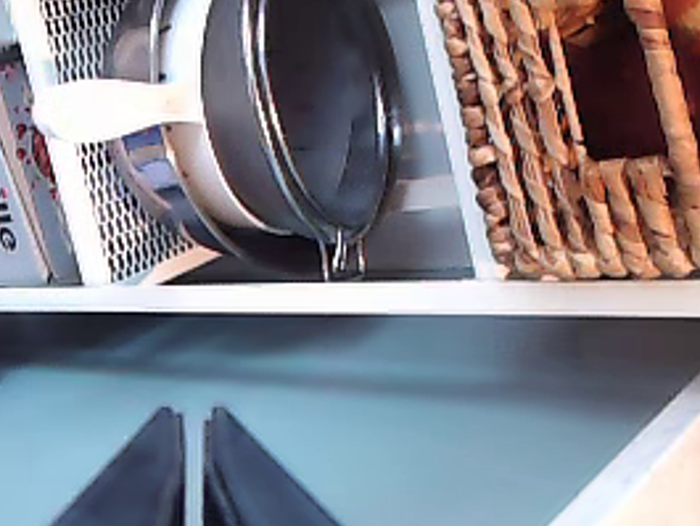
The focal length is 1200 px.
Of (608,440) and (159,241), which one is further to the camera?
(159,241)

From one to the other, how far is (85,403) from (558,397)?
1.188 ft

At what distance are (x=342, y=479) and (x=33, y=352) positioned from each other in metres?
0.49

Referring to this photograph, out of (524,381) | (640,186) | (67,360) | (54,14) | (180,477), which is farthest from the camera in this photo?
(67,360)

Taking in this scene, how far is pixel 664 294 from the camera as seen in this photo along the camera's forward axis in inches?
23.31

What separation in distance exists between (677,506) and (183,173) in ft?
1.20

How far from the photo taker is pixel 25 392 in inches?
36.67

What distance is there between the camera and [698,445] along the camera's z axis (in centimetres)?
59.8

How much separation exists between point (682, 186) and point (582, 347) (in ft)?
0.64

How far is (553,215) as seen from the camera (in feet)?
1.97

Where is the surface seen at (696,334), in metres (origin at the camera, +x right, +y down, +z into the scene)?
(0.189, 0.038, 0.710)

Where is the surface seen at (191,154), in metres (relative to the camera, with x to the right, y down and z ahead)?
(-0.102, -0.070, 0.770)

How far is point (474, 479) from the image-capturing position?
596 mm

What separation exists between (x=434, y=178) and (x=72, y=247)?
0.29 meters

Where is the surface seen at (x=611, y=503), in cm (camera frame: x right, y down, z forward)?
(10.8, 10.0, 53.6)

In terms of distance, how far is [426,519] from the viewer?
1.860ft

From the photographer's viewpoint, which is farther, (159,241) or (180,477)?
(159,241)

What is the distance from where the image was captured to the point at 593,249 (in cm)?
59.5

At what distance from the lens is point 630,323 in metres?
0.75

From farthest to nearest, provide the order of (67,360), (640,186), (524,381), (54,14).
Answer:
(67,360) > (54,14) > (524,381) > (640,186)

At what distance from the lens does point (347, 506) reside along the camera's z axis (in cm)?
60.0

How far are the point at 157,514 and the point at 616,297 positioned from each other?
1.711 feet

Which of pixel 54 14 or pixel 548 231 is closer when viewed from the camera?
pixel 548 231
